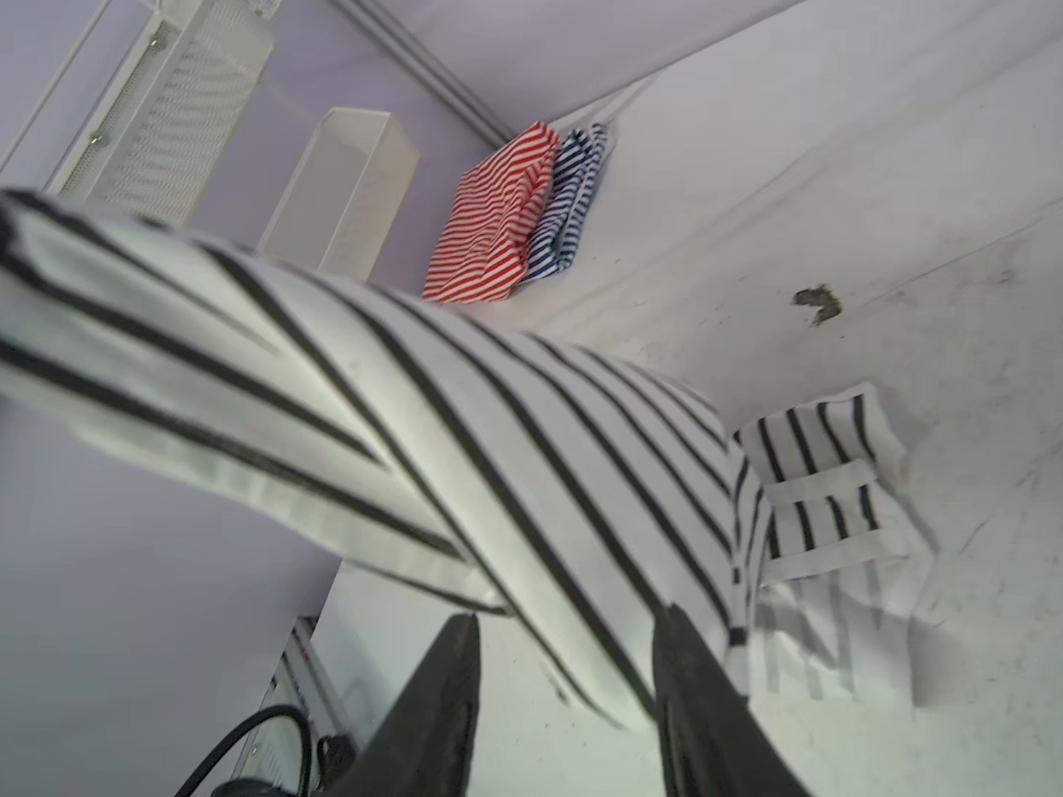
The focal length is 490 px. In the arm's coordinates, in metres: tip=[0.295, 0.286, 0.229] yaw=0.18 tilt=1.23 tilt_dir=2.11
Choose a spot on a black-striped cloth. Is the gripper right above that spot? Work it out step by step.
Black-striped cloth: pixel (143, 336)
Going straight down, the gripper lands at: (887, 683)
Offset right in the image ~ -0.073 m
Offset up in the image ~ 0.065 m
Image right, in the arm's axes = (cos(yaw), sin(yaw)) = (cos(0.18), sin(0.18)) = (0.984, 0.179)
Image up, in the arm's axes = (-sin(yaw), cos(yaw)) = (-0.179, 0.984)
Move = offset right * image right + offset up * image up = -0.073 * (0.984, 0.179) + 0.065 * (-0.179, 0.984) = (-0.083, 0.051) m
Goal = tip + move = (0.295, 0.286) + (-0.083, 0.051) = (0.212, 0.337) m
Distance to move = sqrt((-0.083)**2 + 0.051**2) = 0.097 m
Lined up (within 0.02 m)? 0.097 >= 0.02, so no
